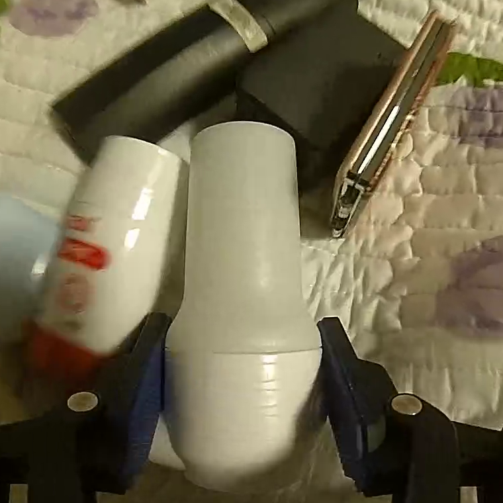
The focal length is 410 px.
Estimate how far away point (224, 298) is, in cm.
10.0
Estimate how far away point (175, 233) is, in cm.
12.1
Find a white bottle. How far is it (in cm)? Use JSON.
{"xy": [243, 355], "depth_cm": 9.0}
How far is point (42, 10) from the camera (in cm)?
15.5
